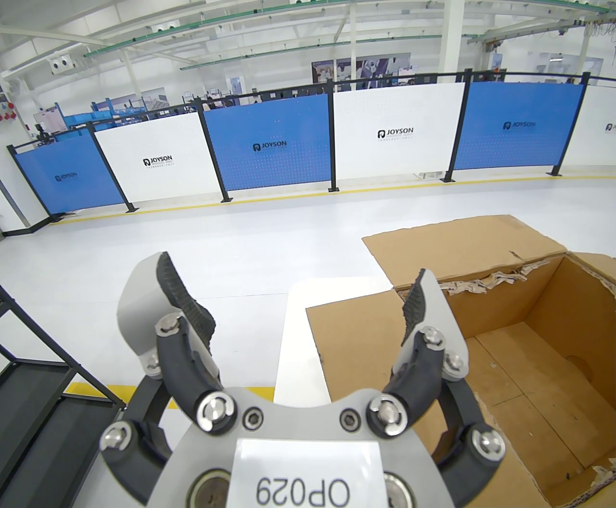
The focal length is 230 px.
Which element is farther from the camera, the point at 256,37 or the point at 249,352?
the point at 256,37

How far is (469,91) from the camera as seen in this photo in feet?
7.43

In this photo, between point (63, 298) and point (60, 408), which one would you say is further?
point (63, 298)

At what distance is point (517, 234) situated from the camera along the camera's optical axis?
36.5 centimetres

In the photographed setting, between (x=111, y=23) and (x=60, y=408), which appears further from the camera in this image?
(x=111, y=23)

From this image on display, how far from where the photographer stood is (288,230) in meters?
2.26

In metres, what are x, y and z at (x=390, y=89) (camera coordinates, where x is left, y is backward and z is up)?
(-0.939, -2.305, 1.770)

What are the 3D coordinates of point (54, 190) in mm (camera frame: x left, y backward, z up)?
(3501, -3030, 993)

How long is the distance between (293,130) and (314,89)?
0.47 metres

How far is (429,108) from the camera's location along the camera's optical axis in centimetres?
238.4

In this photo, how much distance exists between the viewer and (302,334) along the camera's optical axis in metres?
0.46

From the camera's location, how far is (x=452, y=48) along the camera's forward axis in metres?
2.20

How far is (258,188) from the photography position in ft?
10.32

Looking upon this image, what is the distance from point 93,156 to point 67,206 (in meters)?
1.04

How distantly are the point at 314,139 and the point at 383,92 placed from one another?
847 millimetres

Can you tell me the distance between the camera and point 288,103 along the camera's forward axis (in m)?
2.42

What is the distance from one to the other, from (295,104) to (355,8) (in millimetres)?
7468
